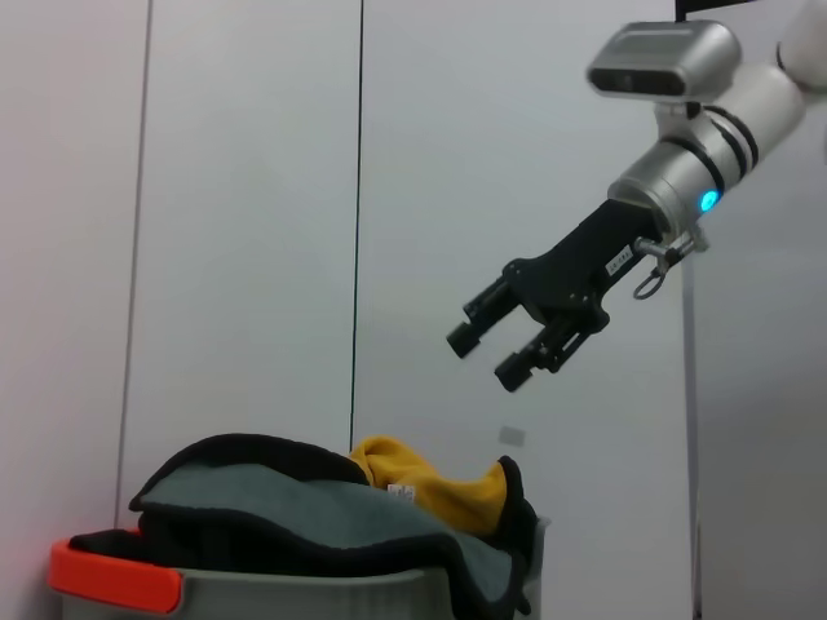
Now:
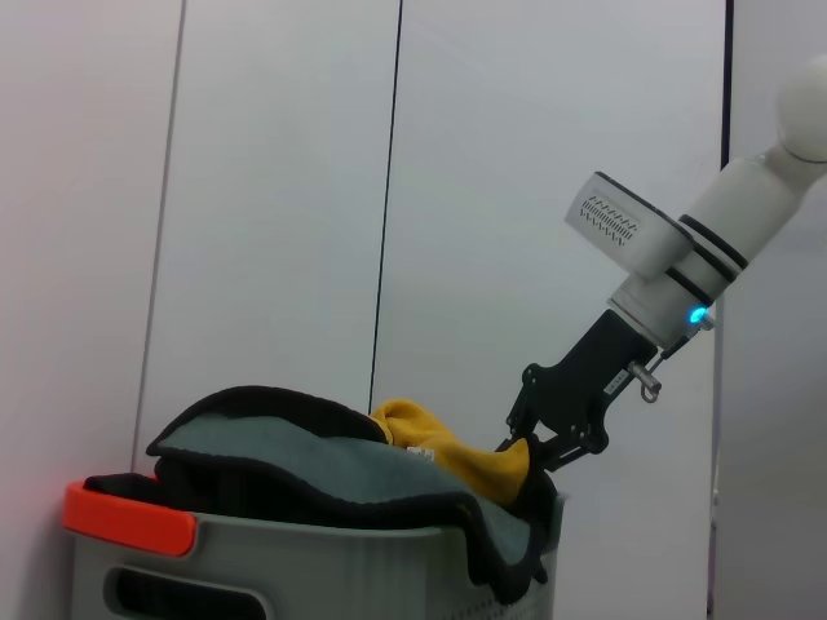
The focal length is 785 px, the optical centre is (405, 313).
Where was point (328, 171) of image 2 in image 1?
[298, 210]
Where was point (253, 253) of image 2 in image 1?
[228, 298]
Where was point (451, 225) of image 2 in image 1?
[422, 255]
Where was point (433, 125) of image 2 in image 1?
[399, 159]
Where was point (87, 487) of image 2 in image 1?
[72, 546]
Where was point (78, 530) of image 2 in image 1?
[64, 590]
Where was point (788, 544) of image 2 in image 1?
[771, 548]
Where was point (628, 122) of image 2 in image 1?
[588, 148]
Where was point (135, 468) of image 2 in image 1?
[118, 523]
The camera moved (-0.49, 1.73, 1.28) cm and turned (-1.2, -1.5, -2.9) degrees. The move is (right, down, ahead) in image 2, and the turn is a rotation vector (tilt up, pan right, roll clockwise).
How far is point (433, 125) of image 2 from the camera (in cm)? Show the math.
Same point in image 1: (399, 159)
Lens distortion: small
With the camera's turn undone = (399, 159) rotated by (1.2, 1.5, 2.9) degrees = (428, 142)
Shift in y = 142 - 125 = 17 px
Pixels from centre = 142 - 313 = -171 px
Depth = (focal length * move down - pixels from centre * move ahead) / shift = (785 * 1.73 - (-171) * 1.28) / 17 = (1358.05 - (-218.88)) / 17 = 1576.93 / 17 = 92.8 cm
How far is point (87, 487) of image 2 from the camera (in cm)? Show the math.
Same point in image 1: (72, 546)
Lens distortion: small
With the camera's turn undone = (72, 546) rotated by (1.2, 1.5, 2.9) degrees = (87, 510)
Shift in y = 510 - 487 = 23 px
Pixels from centre = 510 - 313 = 197 px
Depth = (focal length * move down - pixels from centre * move ahead) / shift = (785 * 1.73 - 197 * 1.28) / 23 = (1358.05 - 252.16) / 23 = 1105.89 / 23 = 48.1 cm
